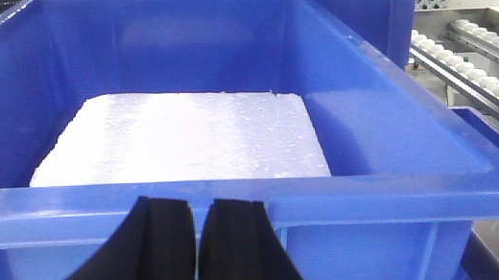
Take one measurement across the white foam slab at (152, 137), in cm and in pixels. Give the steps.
Actual size: about 24.9 cm
Edges: (57, 141), (315, 131)
Size in pixels = sqrt((315 - 57)^2 + (141 - 131)^2) = 258 px
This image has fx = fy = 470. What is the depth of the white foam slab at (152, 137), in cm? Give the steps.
Distance from the camera = focal length * actual size / size in pixels = 470 * 24.9 / 258 = 45.4 cm
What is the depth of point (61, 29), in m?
0.618
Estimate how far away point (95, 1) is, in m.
0.606
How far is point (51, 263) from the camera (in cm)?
21.9
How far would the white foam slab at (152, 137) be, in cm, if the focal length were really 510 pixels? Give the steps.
Distance from the camera = focal length * actual size / size in pixels = 510 * 24.9 / 258 = 49.2 cm
